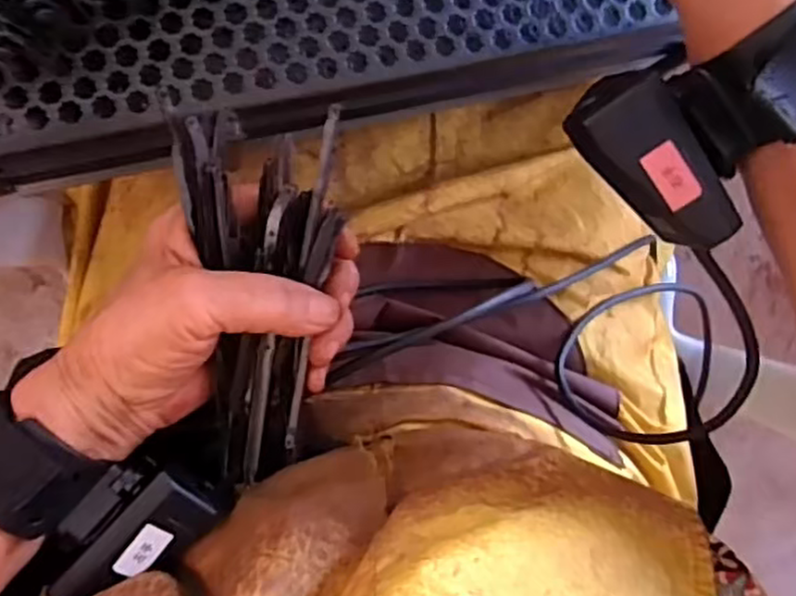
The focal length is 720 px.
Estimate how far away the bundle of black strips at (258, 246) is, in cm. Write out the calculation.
Endpoints: (164, 89), (233, 483)
Physical size ~ 15.3 cm
Size in the image = sqrt((233 - 164)**2 + (483 - 89)**2) = 400 px
Distance = focal length * physical size / size in the image = 720 * 15.3 / 400 = 27.5 cm
